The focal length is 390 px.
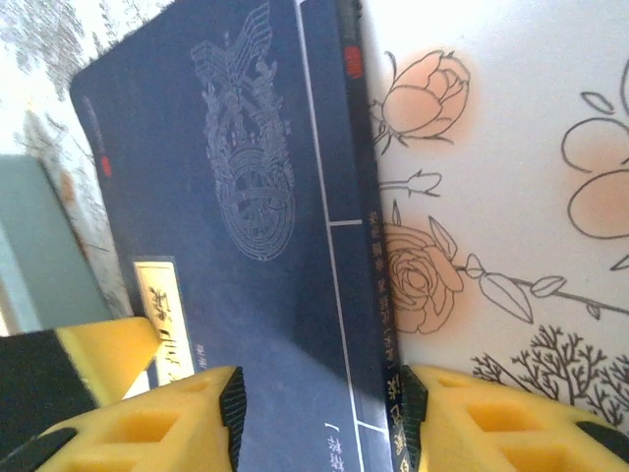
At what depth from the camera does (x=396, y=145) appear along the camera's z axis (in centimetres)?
8.4

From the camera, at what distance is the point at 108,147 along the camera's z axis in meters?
0.154

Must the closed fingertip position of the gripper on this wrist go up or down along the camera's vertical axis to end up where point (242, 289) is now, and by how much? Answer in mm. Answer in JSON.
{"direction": "up", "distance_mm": 19}

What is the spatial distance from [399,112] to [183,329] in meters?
0.111

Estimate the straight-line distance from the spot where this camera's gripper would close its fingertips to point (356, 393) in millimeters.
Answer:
9

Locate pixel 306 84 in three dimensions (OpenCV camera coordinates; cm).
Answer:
(-0.3, -3.5, 8.7)

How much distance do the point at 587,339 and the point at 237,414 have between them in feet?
0.237

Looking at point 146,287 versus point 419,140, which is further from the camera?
point 146,287

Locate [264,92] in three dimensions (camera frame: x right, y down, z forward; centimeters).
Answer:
(-1.3, -3.6, 9.6)

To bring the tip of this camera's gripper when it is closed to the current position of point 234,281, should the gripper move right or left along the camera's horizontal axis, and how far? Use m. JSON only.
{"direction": "left", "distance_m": 0.027}

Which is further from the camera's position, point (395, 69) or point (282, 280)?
point (282, 280)

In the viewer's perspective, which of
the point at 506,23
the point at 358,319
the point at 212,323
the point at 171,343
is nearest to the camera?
the point at 506,23

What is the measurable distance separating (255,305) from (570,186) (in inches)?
3.30

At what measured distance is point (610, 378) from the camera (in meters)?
0.066

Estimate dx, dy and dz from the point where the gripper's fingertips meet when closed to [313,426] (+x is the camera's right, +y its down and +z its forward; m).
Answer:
(-0.002, 0.018, 0.014)

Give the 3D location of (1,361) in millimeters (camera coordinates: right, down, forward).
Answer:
(-95, 38, 114)

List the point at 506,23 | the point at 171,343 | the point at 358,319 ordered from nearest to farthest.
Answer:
the point at 506,23, the point at 358,319, the point at 171,343

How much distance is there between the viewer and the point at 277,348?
11.1 cm

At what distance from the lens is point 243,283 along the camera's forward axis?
4.54 inches

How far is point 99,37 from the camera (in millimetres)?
164

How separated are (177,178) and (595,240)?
11.4 cm

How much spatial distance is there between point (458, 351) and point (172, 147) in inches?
4.10

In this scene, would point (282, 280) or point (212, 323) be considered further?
point (212, 323)

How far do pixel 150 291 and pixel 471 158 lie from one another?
13.2cm

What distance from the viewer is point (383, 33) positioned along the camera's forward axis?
0.267ft

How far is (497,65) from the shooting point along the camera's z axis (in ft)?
0.226

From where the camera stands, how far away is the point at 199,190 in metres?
0.121
